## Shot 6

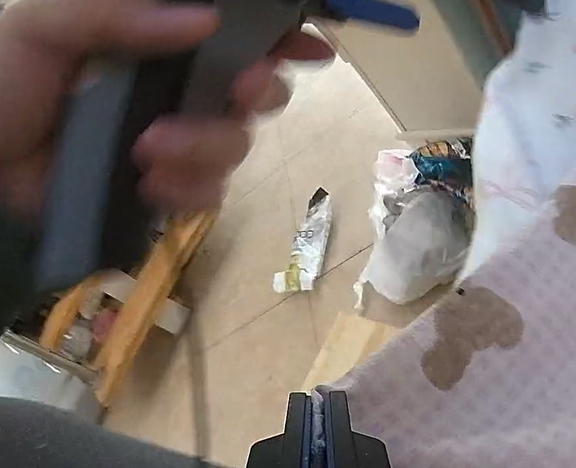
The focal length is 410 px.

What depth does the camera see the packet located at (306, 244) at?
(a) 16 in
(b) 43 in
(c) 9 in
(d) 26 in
(b) 43 in
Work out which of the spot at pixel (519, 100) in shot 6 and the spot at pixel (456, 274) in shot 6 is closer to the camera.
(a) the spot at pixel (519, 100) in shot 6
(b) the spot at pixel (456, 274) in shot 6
(a) the spot at pixel (519, 100) in shot 6
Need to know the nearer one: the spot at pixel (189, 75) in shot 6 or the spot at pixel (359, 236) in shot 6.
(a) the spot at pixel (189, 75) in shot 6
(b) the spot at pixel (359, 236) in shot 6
(a) the spot at pixel (189, 75) in shot 6
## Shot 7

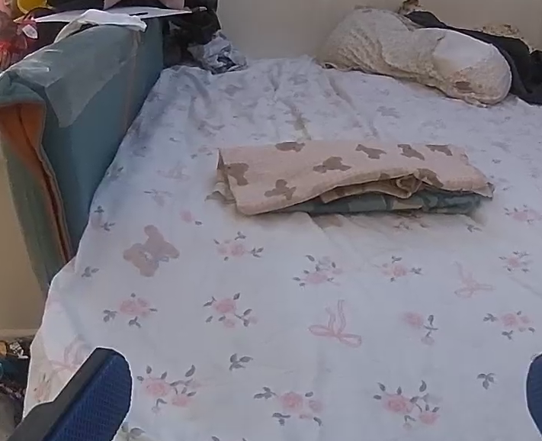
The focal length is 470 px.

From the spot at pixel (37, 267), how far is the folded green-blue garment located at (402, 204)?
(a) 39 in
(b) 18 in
(b) 18 in
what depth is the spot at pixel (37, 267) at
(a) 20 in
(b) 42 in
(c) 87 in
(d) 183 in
(a) 20 in
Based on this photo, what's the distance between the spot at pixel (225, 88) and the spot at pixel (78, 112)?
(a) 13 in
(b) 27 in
(b) 27 in
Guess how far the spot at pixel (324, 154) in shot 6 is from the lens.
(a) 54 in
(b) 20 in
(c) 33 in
(a) 54 in
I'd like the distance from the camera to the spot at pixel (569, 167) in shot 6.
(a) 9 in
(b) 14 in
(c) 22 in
(a) 9 in
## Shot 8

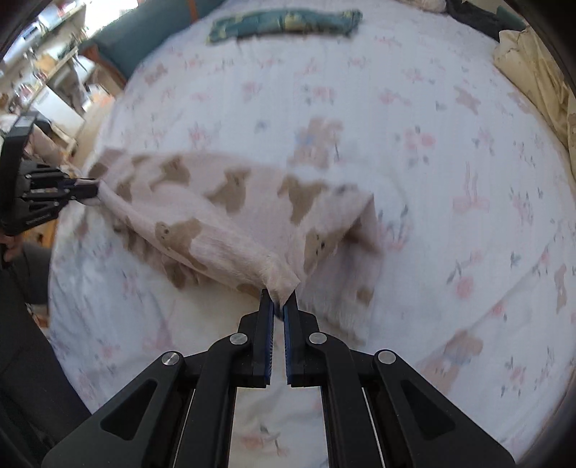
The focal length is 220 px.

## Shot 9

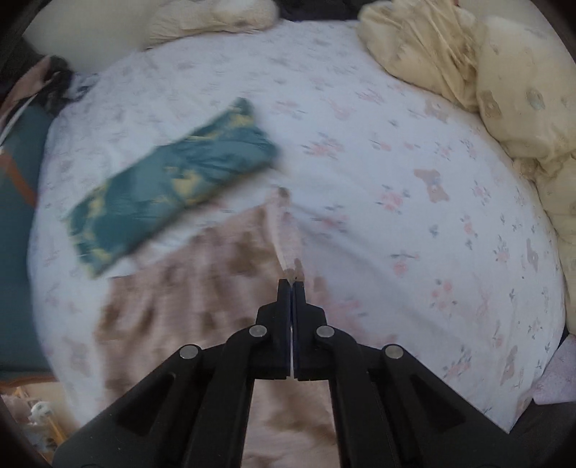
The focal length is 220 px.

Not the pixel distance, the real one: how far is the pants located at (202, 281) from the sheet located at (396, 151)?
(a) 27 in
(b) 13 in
(b) 13 in
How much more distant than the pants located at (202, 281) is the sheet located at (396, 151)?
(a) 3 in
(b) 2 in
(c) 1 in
(a) 3 in
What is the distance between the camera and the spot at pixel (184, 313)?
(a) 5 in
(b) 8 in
(b) 8 in
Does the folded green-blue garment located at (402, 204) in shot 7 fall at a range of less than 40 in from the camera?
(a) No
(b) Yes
(b) Yes
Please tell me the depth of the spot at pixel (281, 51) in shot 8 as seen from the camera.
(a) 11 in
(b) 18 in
(a) 11 in
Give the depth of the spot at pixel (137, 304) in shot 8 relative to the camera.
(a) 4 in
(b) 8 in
(b) 8 in
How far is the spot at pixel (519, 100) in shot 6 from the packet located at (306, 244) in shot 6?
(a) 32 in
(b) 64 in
(a) 32 in
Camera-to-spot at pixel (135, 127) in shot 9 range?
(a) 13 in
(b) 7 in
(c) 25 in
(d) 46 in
(a) 13 in
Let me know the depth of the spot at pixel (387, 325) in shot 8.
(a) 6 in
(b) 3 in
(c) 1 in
(a) 6 in
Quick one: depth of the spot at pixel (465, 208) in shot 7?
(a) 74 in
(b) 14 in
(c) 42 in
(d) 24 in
(d) 24 in
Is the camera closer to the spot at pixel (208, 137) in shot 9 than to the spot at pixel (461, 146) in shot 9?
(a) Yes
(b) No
(a) Yes
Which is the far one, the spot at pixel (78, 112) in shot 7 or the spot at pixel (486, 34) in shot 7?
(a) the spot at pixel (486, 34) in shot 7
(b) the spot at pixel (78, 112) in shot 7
(a) the spot at pixel (486, 34) in shot 7
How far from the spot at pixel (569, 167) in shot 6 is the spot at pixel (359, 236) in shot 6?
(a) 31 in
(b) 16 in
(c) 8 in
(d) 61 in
(a) 31 in
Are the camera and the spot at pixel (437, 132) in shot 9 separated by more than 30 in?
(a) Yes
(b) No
(b) No
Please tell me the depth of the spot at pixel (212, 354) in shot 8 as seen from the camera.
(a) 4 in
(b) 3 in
(b) 3 in
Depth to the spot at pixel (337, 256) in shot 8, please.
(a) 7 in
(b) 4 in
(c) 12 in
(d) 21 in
(a) 7 in
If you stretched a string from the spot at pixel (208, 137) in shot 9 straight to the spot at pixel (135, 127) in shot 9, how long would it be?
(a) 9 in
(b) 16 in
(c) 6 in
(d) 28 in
(a) 9 in
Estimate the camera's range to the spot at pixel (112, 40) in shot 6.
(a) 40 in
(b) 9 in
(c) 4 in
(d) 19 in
(c) 4 in
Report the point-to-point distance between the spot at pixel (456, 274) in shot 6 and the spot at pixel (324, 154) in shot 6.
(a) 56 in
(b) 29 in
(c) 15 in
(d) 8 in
(b) 29 in
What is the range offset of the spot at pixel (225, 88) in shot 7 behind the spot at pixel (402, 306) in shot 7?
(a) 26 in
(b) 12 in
(a) 26 in
